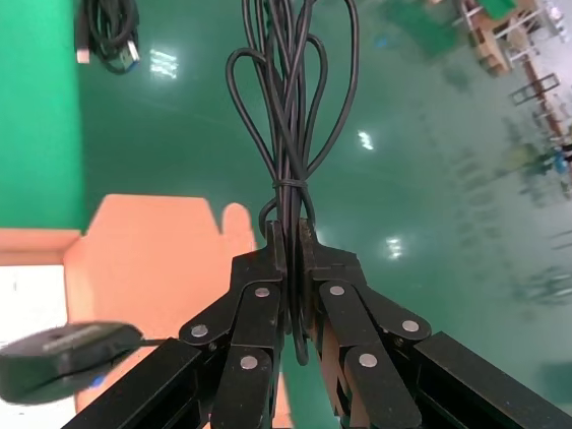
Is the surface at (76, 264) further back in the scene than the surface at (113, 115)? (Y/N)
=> N
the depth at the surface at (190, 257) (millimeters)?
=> 518
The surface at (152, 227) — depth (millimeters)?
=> 500
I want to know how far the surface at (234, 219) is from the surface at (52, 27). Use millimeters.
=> 357
